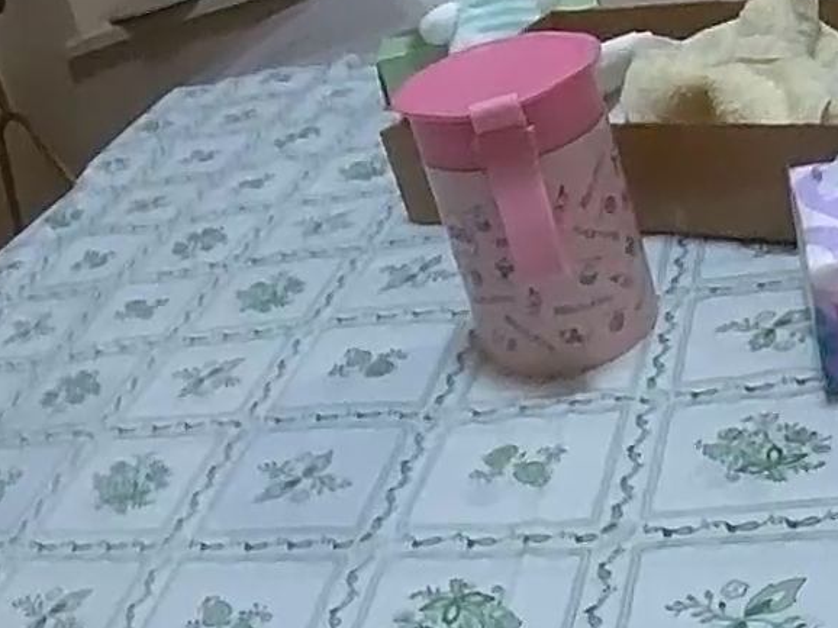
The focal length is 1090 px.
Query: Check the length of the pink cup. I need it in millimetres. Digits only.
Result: 156
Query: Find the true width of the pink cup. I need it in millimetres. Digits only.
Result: 80
